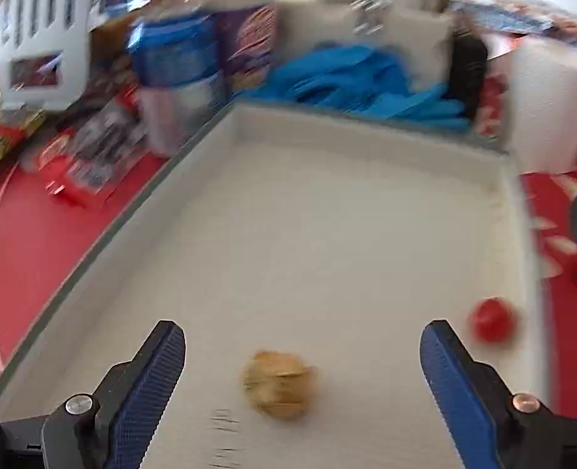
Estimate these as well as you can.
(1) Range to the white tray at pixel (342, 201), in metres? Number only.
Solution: 0.240
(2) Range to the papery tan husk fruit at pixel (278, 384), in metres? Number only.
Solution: 0.133
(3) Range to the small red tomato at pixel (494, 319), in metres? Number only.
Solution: 0.149
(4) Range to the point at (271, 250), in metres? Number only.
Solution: 0.212
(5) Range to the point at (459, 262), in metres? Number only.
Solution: 0.202
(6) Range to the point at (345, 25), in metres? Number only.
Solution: 0.284
